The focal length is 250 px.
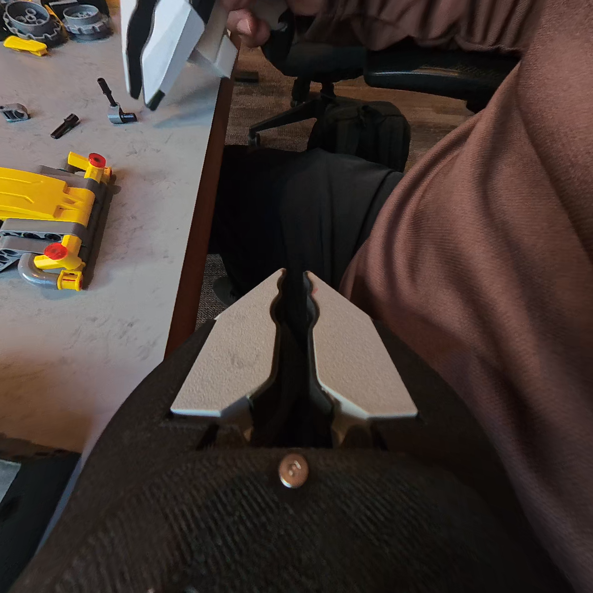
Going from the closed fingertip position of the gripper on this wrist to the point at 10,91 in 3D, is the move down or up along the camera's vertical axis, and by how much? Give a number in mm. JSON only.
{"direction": "up", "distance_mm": 148}

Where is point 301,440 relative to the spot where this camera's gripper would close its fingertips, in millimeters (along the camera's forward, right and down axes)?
(34, 4, 123)

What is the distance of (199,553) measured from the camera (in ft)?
0.131

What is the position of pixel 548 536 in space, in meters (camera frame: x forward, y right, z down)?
(0.086, 0.087, 0.083)

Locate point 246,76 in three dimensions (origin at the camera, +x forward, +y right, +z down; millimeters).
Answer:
(1429, -285, -1262)

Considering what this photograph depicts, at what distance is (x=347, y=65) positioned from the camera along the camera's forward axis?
784mm

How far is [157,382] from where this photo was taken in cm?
7.2

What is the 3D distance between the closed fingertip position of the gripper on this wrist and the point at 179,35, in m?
0.164

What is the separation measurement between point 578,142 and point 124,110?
27.6 centimetres

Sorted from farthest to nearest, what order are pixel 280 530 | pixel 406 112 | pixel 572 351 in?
pixel 406 112
pixel 572 351
pixel 280 530

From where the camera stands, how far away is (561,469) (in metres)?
0.084

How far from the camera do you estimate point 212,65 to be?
0.607 feet

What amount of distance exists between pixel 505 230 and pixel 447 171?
2.19 inches

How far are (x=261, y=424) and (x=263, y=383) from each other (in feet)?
0.045

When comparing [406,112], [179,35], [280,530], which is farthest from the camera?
[406,112]

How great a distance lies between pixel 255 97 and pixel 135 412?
177.9cm

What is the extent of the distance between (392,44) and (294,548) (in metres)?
0.386

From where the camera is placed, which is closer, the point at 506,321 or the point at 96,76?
the point at 506,321

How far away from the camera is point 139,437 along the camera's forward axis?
2.31 inches

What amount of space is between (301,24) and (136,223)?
0.253m

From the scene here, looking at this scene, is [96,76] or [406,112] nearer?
[96,76]

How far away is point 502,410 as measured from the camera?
3.83 inches

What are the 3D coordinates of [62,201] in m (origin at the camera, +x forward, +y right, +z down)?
(0.126, -0.119, -0.048)

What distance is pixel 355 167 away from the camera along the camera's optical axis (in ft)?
0.965

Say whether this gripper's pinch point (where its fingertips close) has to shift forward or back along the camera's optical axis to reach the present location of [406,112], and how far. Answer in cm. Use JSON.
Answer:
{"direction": "forward", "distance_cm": 124.6}

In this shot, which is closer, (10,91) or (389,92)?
(10,91)

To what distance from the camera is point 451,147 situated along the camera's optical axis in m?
0.157
